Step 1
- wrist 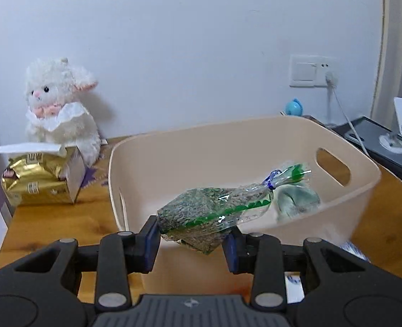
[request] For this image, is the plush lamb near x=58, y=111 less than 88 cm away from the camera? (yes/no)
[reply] yes
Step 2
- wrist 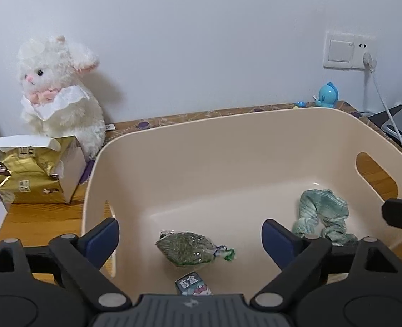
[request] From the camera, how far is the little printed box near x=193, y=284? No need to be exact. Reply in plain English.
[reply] Estimated at 22 cm.
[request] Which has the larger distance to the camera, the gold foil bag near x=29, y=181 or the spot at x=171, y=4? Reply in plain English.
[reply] The spot at x=171, y=4 sits farther back.
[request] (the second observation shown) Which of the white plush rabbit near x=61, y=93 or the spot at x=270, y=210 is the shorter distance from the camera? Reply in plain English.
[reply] The spot at x=270, y=210 is in front.
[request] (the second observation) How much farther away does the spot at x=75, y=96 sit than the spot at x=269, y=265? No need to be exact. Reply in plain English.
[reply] I'd say 12 cm.
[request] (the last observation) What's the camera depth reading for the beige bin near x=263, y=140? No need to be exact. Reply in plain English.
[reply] Around 31 cm.
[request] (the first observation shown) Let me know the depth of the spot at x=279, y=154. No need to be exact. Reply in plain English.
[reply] Its depth is about 42 cm.
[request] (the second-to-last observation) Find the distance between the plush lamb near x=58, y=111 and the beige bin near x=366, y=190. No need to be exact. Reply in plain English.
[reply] It's about 49 cm.
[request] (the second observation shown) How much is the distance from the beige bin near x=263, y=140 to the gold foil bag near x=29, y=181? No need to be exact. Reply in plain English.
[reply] My estimate is 32 cm.
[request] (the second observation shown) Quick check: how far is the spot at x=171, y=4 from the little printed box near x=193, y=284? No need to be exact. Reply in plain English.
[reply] Approximately 45 cm.
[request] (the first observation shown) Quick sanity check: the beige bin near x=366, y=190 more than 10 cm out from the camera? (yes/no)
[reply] yes
